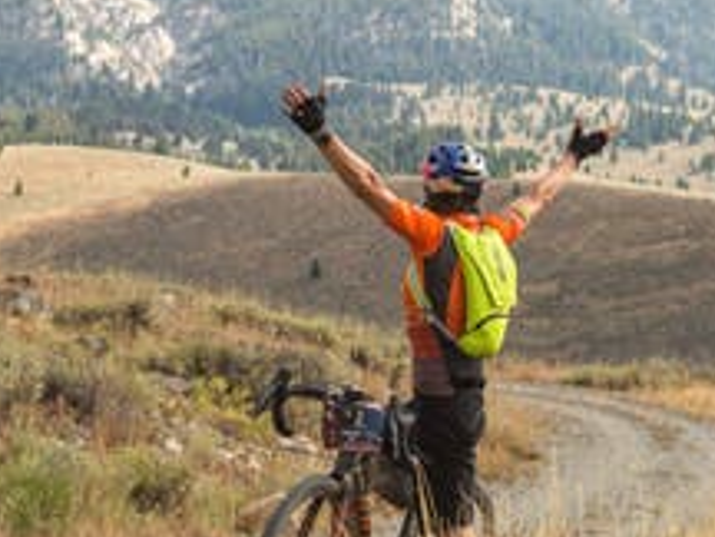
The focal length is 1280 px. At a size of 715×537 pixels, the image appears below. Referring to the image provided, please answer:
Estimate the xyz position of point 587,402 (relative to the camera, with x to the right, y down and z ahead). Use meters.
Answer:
(5.97, 3.48, 32.88)

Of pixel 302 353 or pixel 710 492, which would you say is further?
pixel 302 353

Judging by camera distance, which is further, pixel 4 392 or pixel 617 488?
pixel 617 488

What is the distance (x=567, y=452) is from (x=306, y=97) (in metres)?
17.2

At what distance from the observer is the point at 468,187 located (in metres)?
6.45

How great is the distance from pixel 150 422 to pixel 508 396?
57.0 ft

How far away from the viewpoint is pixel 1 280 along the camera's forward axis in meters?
22.8

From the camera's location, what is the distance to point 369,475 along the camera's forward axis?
21.4 ft

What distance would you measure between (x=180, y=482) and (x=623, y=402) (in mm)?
22456

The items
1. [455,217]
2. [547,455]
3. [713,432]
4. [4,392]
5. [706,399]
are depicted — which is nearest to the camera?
[455,217]

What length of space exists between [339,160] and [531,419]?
20.6 meters

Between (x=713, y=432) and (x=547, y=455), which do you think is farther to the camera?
(x=713, y=432)

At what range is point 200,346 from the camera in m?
20.4

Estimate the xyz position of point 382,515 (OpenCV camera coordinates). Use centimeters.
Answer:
(30, 293, 1514)

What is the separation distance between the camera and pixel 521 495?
16713mm

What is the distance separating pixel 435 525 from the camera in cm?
651

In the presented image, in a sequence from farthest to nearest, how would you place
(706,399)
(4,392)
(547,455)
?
(706,399), (547,455), (4,392)

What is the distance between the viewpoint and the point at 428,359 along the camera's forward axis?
6506 mm

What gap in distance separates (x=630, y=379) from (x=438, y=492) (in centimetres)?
3610

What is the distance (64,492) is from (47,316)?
899 centimetres

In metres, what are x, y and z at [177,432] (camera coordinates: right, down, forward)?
(-2.16, 1.98, 15.47)

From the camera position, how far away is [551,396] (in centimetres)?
3431

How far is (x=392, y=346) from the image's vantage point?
3241 cm
